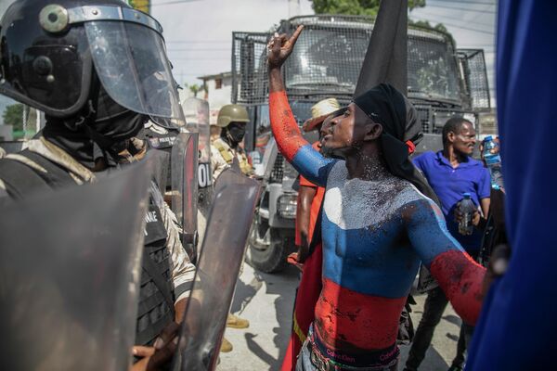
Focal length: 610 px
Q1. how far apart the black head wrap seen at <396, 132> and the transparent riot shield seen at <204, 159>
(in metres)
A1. ~1.444 metres

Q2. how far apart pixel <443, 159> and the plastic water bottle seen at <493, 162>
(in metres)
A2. ~0.861 metres

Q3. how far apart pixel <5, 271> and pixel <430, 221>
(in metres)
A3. ~1.185 metres

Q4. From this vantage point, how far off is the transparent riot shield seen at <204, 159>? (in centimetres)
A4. ~331.5 centimetres

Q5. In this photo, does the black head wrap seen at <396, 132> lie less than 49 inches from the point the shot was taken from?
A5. no

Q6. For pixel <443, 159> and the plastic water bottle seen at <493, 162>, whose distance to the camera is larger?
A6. pixel <443, 159>

